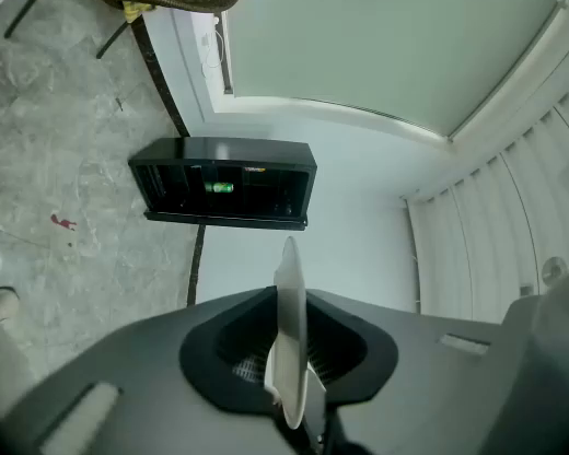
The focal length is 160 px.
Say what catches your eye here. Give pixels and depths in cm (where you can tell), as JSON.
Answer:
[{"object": "plate", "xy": [290, 337]}, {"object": "fridge", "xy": [224, 185], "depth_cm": 96.4}]

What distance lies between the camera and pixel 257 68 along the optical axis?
778 mm

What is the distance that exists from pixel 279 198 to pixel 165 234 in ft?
3.171

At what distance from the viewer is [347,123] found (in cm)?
99.0

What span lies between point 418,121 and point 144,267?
2.425 metres

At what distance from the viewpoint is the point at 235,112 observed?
940 millimetres

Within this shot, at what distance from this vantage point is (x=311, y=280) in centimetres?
170.2

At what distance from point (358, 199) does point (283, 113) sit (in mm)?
1450

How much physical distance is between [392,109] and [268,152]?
110.1 cm

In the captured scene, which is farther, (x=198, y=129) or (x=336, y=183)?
(x=336, y=183)

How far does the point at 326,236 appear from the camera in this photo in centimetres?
182.9

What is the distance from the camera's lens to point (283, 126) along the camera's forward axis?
1.046 meters

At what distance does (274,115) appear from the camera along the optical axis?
956 millimetres

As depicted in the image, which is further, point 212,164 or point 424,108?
point 424,108

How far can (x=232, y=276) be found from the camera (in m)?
1.672

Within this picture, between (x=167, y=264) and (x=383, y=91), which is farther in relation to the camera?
(x=167, y=264)

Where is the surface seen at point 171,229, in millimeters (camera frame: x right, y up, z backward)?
(-955, -31, -1255)

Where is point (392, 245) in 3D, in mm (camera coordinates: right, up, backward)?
(1337, -250, -1852)
